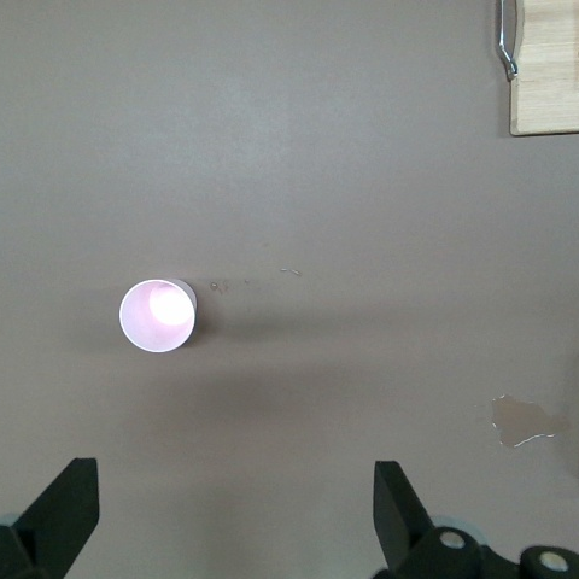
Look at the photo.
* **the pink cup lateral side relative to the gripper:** left
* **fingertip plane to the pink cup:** 38.8 cm
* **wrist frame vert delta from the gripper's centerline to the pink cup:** 1.0 cm up
